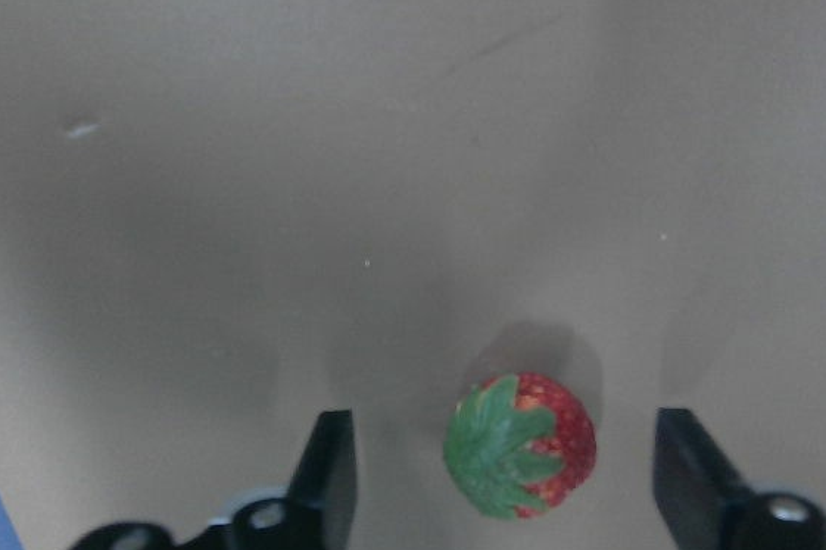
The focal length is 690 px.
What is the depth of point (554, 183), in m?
0.14
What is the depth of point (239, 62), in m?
0.12
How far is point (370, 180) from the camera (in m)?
0.14
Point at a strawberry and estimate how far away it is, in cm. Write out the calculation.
Location: (520, 449)
Endpoints: (464, 492), (572, 396)
Apparent size = √((572 - 464)² + (492 - 396)²) = 144 px
True size ≈ 3.1 cm
Distance from the camera = focal length · true size / apparent size = 690 · 3.1 / 144 = 14.9 cm
